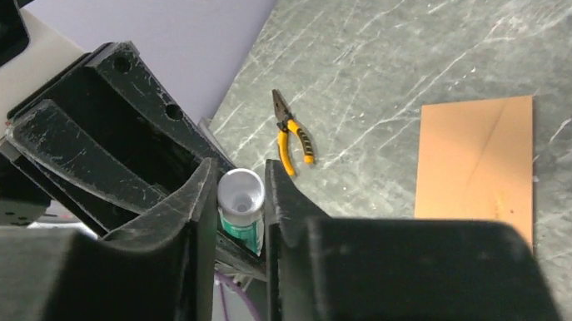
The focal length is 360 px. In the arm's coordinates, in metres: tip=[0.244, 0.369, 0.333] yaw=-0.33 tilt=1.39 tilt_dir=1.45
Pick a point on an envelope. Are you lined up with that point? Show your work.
Envelope: at (475, 159)
Where the gripper would land if lowered straight down: (504, 231)
Gap right in the image ≈ -0.009 m
Gap up in the image ≈ 0.072 m
Image right, in the arm's axes = (cos(yaw), sin(yaw)) = (cos(-0.33), sin(-0.33)) = (0.946, -0.324)
Image up, in the arm's axes = (-sin(yaw), cos(yaw)) = (0.324, 0.946)
Move = gap right · image right + gap up · image up = -0.009 · (0.946, -0.324) + 0.072 · (0.324, 0.946) = (0.015, 0.071) m
Target = tip + move = (0.244, 0.369) + (0.015, 0.071) = (0.259, 0.440) m
Distance to move = √(0.015² + 0.071²) = 0.073 m
Lined up (within 0.02 m)? 0.073 ≥ 0.02, so no
